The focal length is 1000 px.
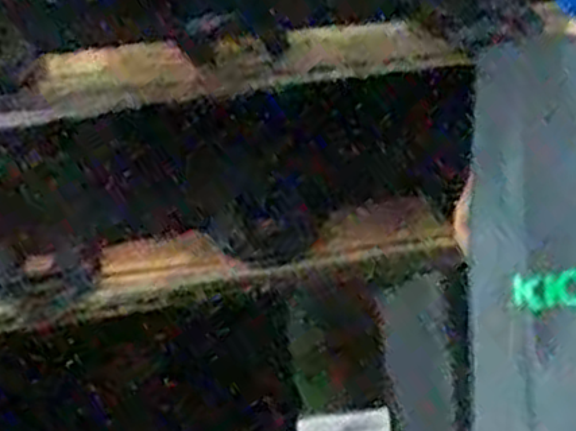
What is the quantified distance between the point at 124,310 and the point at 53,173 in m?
0.388

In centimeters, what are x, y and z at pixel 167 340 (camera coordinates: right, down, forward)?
(-20.1, 21.2, 174.5)

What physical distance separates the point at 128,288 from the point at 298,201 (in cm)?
30.4

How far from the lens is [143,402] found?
6.210 feet

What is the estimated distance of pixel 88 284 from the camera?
155.4cm

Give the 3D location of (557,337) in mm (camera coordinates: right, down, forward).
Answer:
(204, 93, 739)

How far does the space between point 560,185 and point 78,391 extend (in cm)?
125.3

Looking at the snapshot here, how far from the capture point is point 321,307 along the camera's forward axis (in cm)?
170.6

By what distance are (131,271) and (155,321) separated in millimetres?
210

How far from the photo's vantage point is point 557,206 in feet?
2.570

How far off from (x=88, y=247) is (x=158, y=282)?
0.125 metres

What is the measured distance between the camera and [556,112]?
0.766m

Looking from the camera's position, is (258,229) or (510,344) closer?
(510,344)

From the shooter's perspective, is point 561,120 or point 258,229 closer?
point 561,120

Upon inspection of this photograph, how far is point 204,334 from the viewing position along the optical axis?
5.844 ft

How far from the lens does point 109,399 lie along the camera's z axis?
186.5cm

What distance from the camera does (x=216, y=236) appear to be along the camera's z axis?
1508 mm

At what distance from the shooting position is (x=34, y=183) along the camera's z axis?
126.0 centimetres

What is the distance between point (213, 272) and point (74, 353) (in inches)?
12.44

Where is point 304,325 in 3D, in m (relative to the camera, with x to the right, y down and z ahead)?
(0.029, 0.188, 1.717)
